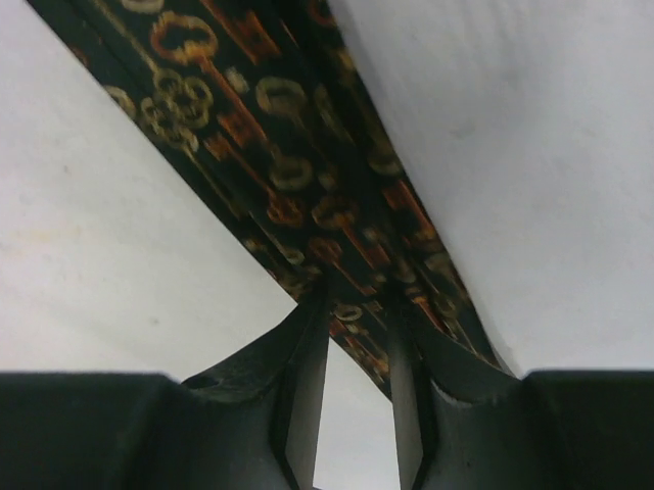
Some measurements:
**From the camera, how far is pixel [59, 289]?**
~15.7 cm.

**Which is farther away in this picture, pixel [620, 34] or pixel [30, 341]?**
Pixel [30, 341].

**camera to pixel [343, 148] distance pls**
~10.6 cm.

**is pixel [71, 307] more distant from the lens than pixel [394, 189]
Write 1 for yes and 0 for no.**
1

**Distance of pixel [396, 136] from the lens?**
~10.6 cm.

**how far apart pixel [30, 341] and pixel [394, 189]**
~16.2 cm.

